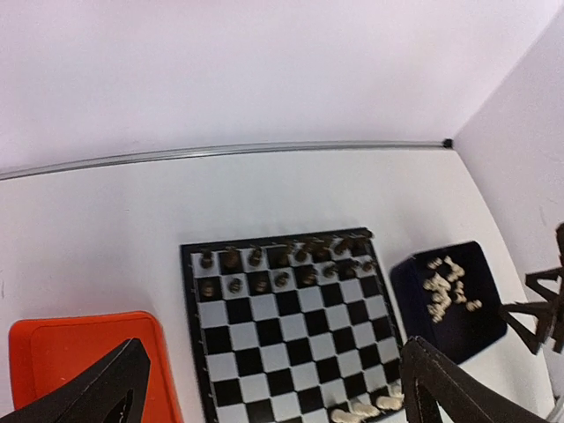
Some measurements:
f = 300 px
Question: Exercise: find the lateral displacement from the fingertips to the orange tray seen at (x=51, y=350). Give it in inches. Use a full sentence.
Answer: The TCP must translate sideways to align with the orange tray seen at (x=51, y=350), by 10.8 inches left.

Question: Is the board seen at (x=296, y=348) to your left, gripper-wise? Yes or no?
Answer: No

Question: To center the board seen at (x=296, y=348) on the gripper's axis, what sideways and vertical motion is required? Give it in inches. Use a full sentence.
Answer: In the gripper's frame, pointing the fingers straight at the board seen at (x=296, y=348) calls for a shift of 1.1 inches right and 8.5 inches down.

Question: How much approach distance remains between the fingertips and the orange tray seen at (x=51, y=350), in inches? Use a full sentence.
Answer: The approach-axis offset between the TCP and the orange tray seen at (x=51, y=350) is 4.2 inches.

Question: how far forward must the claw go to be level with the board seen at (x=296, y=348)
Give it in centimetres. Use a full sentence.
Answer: Measured along the approach axis, the fingertips are short of the board seen at (x=296, y=348) by 17.1 centimetres.

